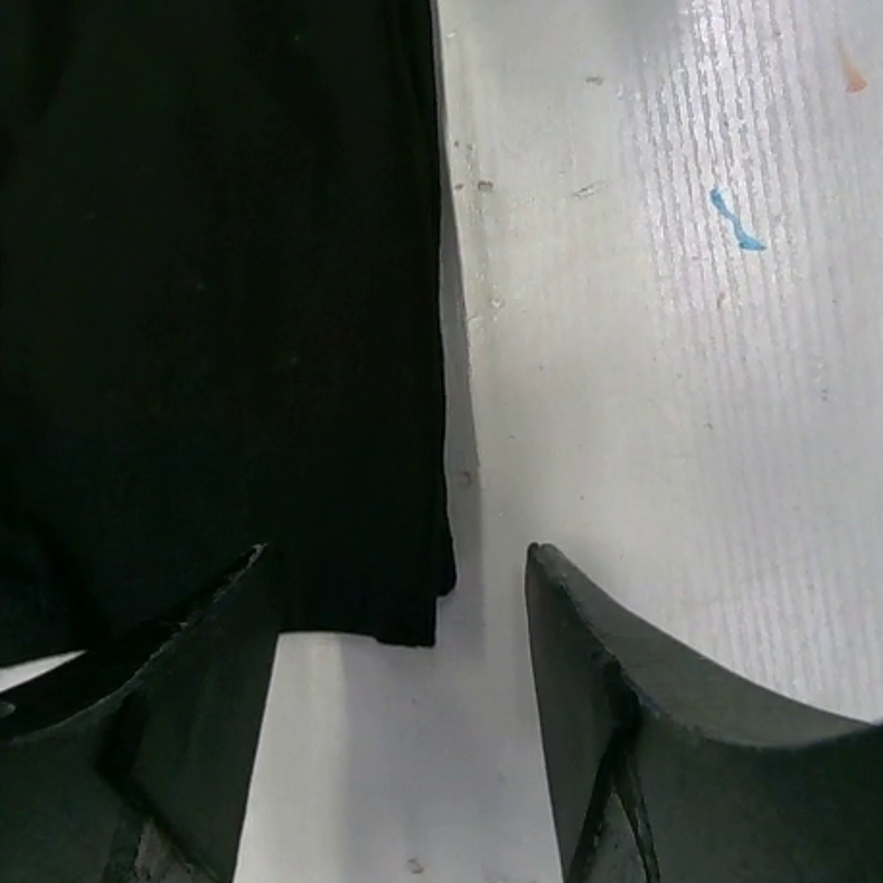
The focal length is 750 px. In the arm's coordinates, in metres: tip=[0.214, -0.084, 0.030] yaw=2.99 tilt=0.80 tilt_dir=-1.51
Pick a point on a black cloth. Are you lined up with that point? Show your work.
Black cloth: at (132, 344)
Going straight down, the gripper lands at: (430, 537)
Gap right in the picture ≈ -0.071 m
Gap up in the picture ≈ 0.043 m
Picture right, in the arm's axes = (cos(yaw), sin(yaw)) = (cos(2.99), sin(2.99)) = (-0.989, 0.151)
Picture up, in the arm's axes = (-sin(yaw), cos(yaw)) = (-0.151, -0.989)
Move = gap right × picture right + gap up × picture up = -0.071 × (-0.989, 0.151) + 0.043 × (-0.151, -0.989) = (0.064, -0.053) m
Target = tip + move = (0.214, -0.084) + (0.064, -0.053) = (0.278, -0.137) m
Length of the move = √(0.064² + (-0.053)²) = 0.083 m
Lined up (within 0.02 m)? 0.083 ≥ 0.02, so no
